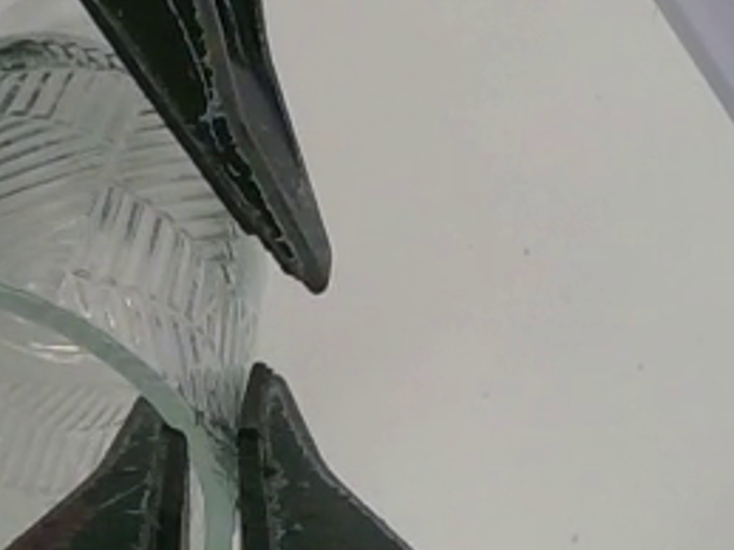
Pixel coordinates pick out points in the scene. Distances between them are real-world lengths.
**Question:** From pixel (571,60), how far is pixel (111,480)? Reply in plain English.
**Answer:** Pixel (571,60) and pixel (111,480) are 17.7 inches apart.

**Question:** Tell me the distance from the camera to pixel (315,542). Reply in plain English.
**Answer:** Pixel (315,542) is at a depth of 3.6 inches.

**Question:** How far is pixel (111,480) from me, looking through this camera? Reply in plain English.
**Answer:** The image puts pixel (111,480) at a depth of 4.1 inches.

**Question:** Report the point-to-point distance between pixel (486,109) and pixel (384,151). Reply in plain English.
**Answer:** A straight line from pixel (486,109) to pixel (384,151) would be 2.4 inches long.

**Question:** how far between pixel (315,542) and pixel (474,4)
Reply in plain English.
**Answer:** A string stretched from pixel (315,542) to pixel (474,4) would measure 17.2 inches.

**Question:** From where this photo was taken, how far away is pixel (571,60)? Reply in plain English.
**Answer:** Pixel (571,60) has a depth from the camera of 20.5 inches.

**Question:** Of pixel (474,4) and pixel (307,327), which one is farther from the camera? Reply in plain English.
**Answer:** In this photo, of pixel (307,327) and pixel (474,4), the more distant one is pixel (474,4).

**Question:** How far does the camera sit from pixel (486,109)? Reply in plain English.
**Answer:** From the lens, pixel (486,109) is about 19.1 inches away.

